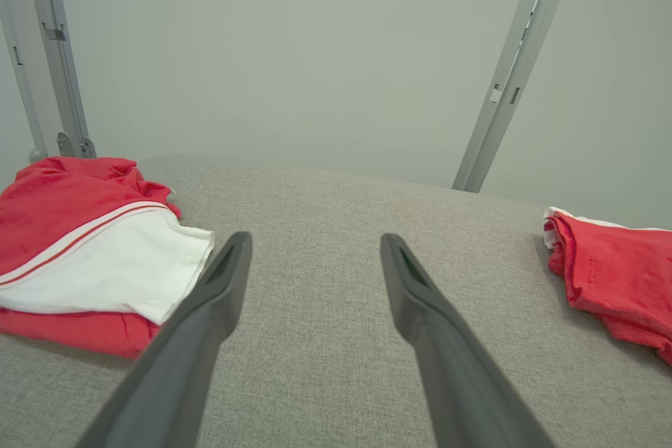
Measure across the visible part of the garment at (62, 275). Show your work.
Physical size: about 16.8 cm
Edge pixels: (15, 334), (142, 176)
Apparent size = sqrt((142 - 15)^2 + (334 - 176)^2) = 203 px
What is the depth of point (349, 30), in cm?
65.7
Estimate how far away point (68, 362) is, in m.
0.196
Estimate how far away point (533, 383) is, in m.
0.211
